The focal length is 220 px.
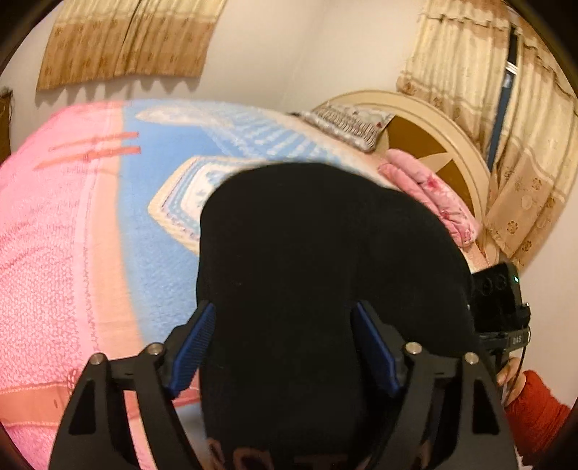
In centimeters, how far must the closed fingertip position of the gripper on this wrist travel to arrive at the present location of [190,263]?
17.9

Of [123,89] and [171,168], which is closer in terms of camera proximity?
[171,168]

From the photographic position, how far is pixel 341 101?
1385mm

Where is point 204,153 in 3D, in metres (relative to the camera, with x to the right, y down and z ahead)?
(-0.192, -0.229, 0.491)

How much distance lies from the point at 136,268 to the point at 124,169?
26.5cm

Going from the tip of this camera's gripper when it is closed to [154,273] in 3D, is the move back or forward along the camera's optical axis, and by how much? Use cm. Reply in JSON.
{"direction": "forward", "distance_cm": 10.3}

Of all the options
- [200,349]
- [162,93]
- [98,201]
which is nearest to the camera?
[200,349]

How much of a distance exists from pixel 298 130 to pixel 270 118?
0.568 feet

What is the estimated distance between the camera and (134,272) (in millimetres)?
222

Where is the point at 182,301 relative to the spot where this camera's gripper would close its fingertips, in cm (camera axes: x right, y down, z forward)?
(-11.1, 2.8, 9.5)

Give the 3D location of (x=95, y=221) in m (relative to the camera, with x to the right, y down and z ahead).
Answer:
(-0.279, -0.037, 0.241)

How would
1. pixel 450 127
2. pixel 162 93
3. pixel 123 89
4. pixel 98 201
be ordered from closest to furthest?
1. pixel 98 201
2. pixel 450 127
3. pixel 123 89
4. pixel 162 93

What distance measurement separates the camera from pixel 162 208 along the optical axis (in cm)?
31.4

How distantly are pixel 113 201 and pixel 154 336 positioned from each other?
0.24m

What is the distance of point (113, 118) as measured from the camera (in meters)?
0.52

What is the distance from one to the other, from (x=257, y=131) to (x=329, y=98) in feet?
3.93

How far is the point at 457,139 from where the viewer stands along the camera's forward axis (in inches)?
33.52

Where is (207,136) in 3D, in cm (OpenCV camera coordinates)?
(-22.5, -33.0, 58.2)

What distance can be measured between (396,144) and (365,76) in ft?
2.09

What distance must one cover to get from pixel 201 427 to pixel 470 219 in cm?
102.5

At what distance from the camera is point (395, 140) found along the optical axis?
1.19m

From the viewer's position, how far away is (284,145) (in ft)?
2.36

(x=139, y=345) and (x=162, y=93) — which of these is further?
(x=162, y=93)

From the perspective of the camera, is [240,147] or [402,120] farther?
[402,120]

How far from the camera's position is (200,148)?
1.663 ft

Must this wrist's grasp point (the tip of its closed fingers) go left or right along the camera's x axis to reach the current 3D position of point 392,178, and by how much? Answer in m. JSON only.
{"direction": "right", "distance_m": 0.501}

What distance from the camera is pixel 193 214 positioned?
1.086 ft
